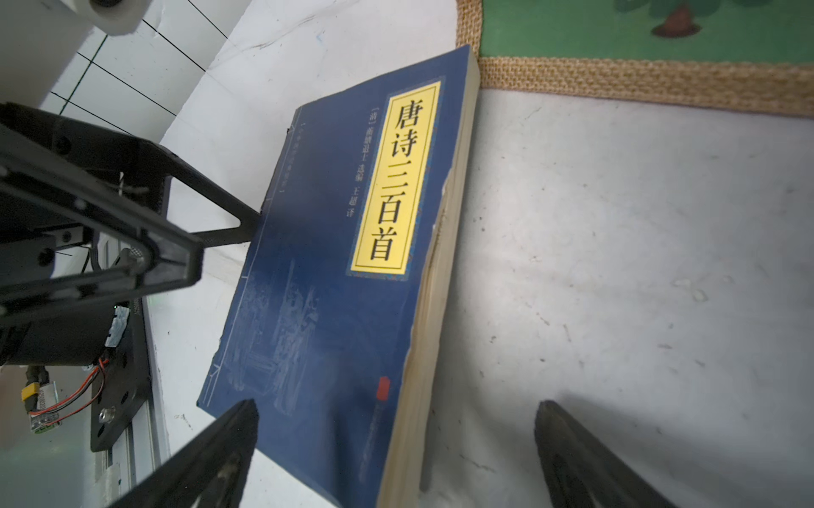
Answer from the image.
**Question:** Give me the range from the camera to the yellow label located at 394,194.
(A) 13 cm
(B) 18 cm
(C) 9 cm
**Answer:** A

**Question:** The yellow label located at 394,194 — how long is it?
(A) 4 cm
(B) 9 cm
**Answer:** B

